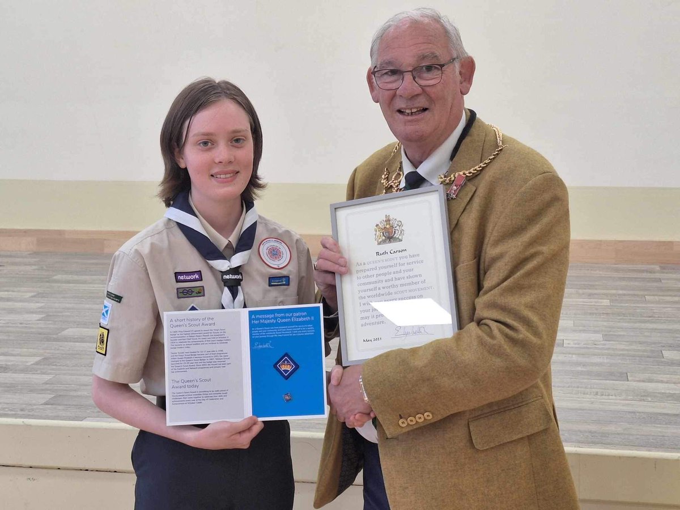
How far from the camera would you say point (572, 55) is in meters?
6.95

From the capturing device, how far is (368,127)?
743cm

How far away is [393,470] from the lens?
1651mm

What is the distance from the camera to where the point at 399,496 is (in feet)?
5.38

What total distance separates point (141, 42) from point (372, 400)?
705 centimetres

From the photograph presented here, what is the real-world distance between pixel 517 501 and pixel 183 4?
23.2 feet

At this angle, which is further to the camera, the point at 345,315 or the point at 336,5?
the point at 336,5

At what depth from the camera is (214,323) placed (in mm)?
1652

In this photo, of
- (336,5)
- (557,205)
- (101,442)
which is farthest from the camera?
(336,5)

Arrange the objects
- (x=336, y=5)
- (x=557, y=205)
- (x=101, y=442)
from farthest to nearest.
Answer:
(x=336, y=5) > (x=101, y=442) > (x=557, y=205)

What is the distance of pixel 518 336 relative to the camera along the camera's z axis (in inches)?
59.0

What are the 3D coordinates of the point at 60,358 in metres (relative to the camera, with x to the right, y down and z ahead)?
(-1.70, 0.63, 4.20)

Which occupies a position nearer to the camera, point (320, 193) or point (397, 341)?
point (397, 341)

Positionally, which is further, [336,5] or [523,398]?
[336,5]

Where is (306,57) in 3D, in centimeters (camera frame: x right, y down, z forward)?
(-36, -213, 743)

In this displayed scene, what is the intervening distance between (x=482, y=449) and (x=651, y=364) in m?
2.88

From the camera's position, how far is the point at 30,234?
8.14m

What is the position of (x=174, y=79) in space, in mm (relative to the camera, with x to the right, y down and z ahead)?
(-1850, -1964, 7730)

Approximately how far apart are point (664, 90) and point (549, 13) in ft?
4.53

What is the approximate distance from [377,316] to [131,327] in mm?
597

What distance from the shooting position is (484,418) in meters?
1.60

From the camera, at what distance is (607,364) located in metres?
4.08

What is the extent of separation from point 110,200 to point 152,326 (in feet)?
22.2
